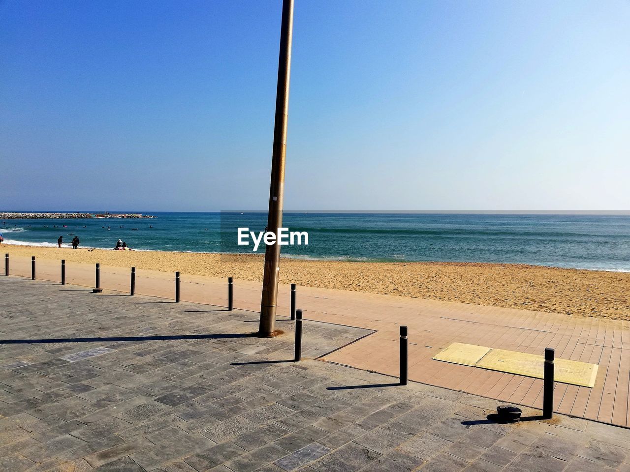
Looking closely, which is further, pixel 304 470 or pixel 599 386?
pixel 599 386

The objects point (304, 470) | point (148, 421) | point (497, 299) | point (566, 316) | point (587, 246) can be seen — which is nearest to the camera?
point (304, 470)

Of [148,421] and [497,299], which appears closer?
[148,421]

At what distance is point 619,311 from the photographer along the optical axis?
14.1m

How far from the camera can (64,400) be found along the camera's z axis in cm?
579

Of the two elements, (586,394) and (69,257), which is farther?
(69,257)

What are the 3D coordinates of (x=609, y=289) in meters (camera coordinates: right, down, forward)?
(13.55, 2.48, 19.83)

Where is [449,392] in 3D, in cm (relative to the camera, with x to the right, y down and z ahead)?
(200, 233, 640)

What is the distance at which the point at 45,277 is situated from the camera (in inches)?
699

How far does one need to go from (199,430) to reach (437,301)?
10973 mm

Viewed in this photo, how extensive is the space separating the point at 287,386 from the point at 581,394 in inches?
171

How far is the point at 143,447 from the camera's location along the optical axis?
465 centimetres

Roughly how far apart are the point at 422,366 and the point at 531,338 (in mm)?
3584

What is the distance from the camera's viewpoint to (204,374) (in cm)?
690

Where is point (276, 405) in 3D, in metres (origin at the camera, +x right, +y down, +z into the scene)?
(-0.52, 2.27, 5.77)

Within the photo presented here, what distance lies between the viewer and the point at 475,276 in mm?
24078

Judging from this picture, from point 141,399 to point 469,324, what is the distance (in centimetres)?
806

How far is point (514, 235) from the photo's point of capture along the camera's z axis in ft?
236

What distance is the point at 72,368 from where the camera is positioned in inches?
280

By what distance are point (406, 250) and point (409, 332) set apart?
126 feet

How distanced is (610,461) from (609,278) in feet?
82.5

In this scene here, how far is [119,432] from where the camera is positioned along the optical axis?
195 inches

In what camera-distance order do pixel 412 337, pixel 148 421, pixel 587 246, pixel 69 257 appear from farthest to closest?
pixel 587 246, pixel 69 257, pixel 412 337, pixel 148 421
